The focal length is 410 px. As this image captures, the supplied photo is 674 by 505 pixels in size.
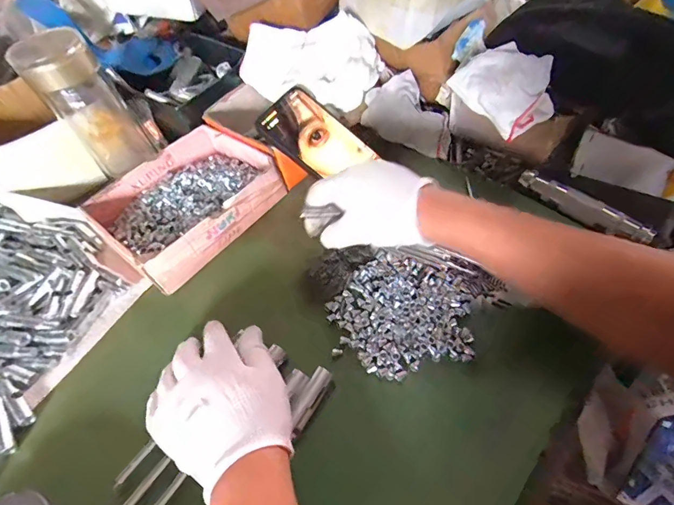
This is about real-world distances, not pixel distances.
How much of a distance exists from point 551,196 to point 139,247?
1.425 feet

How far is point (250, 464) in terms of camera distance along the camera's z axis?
0.860 feet

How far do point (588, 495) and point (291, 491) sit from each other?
1.019ft

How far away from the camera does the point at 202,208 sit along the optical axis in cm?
46.3

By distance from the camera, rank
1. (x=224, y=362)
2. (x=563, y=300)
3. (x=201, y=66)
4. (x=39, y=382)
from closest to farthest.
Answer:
1. (x=563, y=300)
2. (x=224, y=362)
3. (x=39, y=382)
4. (x=201, y=66)

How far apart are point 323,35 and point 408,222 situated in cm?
28.7

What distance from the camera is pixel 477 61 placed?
16.78 inches

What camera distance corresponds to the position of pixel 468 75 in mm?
420

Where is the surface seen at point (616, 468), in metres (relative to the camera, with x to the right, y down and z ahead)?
(0.349, 0.270, 0.484)

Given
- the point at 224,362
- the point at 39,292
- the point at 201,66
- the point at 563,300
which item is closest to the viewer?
the point at 563,300

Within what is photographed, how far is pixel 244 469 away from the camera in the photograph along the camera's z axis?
10.22 inches

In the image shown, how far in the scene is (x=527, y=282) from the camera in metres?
0.30

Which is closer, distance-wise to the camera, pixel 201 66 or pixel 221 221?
pixel 221 221

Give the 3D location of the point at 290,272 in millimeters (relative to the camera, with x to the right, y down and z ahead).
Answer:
(-46, 20, 434)

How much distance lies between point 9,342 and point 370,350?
0.34 metres

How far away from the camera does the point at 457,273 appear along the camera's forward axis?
39.6 cm

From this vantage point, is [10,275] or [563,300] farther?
[10,275]

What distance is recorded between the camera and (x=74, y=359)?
1.374ft

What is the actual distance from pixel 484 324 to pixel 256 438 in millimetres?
212

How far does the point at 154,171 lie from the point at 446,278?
357mm

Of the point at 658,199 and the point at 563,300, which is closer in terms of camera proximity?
the point at 563,300

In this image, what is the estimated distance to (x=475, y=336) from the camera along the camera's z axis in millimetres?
357

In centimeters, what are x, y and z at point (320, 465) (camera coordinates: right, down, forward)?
(-1.2, 17.4, 34.1)
